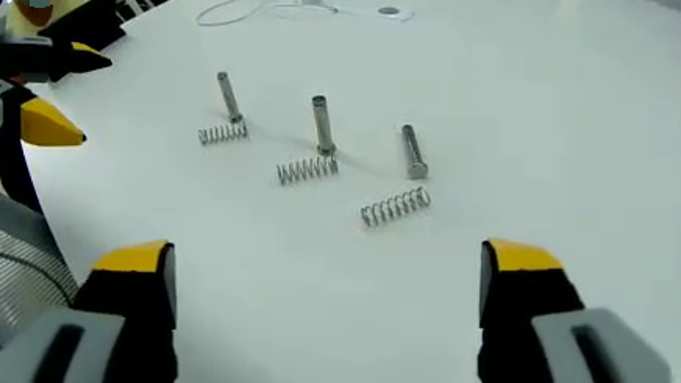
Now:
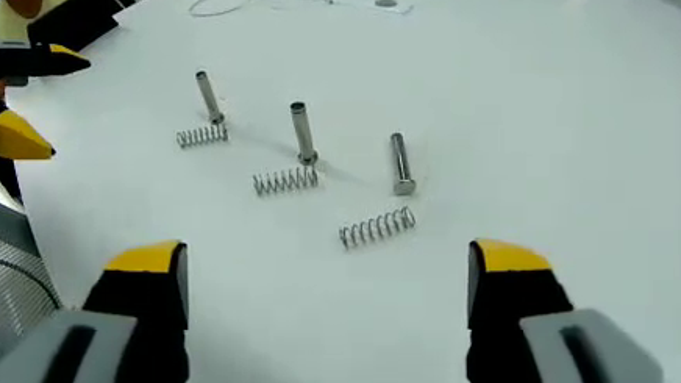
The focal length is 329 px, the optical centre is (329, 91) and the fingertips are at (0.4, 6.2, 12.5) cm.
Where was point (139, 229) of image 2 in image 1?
[163, 223]
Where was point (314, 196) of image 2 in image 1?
[333, 182]
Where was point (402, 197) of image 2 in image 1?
[416, 180]
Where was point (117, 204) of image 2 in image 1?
[141, 199]
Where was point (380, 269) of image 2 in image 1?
[395, 253]
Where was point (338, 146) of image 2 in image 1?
[352, 138]
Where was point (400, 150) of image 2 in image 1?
[411, 139]
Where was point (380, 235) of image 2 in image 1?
[398, 213]
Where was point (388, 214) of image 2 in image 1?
[405, 194]
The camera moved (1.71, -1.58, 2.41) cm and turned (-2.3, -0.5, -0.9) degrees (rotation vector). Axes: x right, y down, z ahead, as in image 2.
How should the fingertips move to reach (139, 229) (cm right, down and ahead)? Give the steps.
Match in image 1: (163, 223)
Lens distortion: too large to triangulate
Depth by eye ≈ 22.3 cm
Right of the camera ≈ -15.7 cm
Down from the camera ≈ 11.4 cm
Offset = (right, down, depth) - fingertips = (-15.7, 11.4, 22.3) - (0.4, 6.2, 12.5) = (-16.1, 5.2, 9.8) cm
Between the fingers? no
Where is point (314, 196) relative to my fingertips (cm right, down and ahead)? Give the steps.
Match in image 1: (333, 182)
Lens distortion: small
Corrected for the turn = (333, 182) rotated by (2.3, 0.5, 0.9) degrees = (335, 168)
Shift in y = 168 - 196 = -28 px
Pixels from centre = 168 - 91 = 77 px
Depth = (focal length × move down - pixels from centre × move ahead) / shift = (329 × (-1.58) - 77 × 2.41) / (-28) = (-519.82 - 185.57) / (-28) = -705.39 / (-28) = 25.2 cm
Right of the camera ≈ -1.1 cm
Down from the camera ≈ 8.3 cm
Offset = (right, down, depth) - fingertips = (-1.1, 8.3, 25.2) - (0.4, 6.2, 12.5) = (-1.5, 2.1, 12.7) cm
Between the fingers? no
